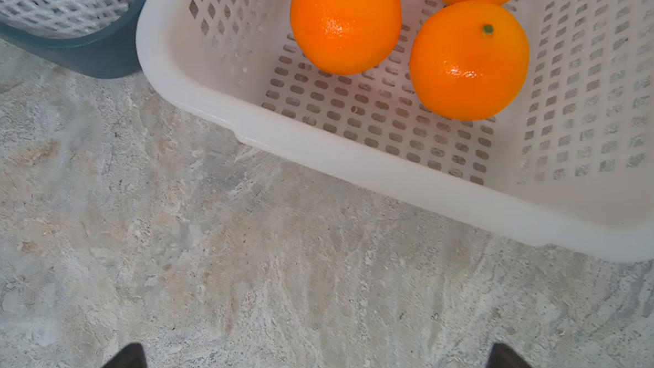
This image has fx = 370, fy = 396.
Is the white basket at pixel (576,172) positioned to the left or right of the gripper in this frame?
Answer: right
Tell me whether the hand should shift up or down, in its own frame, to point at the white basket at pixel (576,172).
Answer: down
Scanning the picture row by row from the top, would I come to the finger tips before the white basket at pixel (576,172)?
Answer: nope
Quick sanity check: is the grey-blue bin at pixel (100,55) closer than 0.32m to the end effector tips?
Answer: yep
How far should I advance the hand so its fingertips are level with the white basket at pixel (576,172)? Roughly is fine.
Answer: 5in
